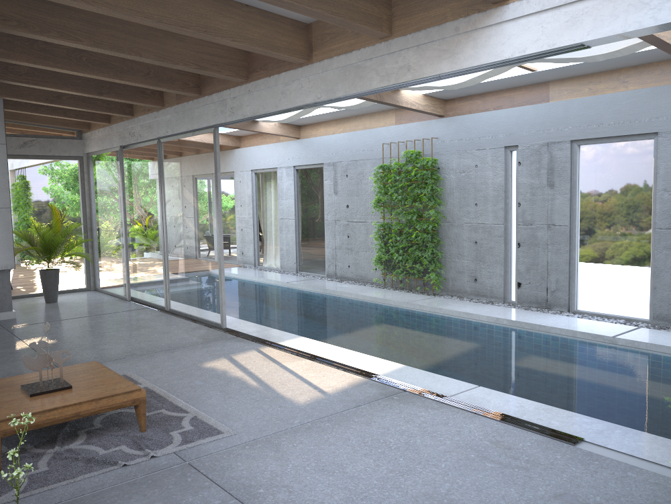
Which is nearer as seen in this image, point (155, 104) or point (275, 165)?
point (155, 104)

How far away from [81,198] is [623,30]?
34.8 feet

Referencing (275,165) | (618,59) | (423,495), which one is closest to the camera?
(423,495)

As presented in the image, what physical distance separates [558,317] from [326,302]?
12.6 ft

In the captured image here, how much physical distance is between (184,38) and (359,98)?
3397mm

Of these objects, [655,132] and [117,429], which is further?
[655,132]

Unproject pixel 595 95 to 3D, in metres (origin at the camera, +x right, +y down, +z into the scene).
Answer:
(3.59, -2.17, 8.24)

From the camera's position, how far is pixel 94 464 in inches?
158

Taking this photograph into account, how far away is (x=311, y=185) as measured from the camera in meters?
13.3

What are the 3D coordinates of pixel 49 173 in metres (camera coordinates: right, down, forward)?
(-5.51, -1.52, 11.42)

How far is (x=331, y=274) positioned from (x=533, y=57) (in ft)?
29.3

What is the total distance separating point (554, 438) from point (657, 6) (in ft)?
9.55

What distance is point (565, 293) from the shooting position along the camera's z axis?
8697mm

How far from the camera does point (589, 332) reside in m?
7.43

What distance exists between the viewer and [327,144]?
12637mm

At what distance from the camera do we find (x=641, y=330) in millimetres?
7511

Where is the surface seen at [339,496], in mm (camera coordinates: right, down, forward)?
(26, 1451, 3531)

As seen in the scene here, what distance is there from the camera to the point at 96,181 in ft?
37.8

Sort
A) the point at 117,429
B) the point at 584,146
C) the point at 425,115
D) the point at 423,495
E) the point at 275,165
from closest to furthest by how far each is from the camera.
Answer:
the point at 423,495, the point at 117,429, the point at 584,146, the point at 425,115, the point at 275,165

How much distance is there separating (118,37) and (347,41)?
232 cm

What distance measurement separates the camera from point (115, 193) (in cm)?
1075

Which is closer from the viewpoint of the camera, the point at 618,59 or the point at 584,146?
the point at 618,59

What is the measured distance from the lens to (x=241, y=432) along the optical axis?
4535mm
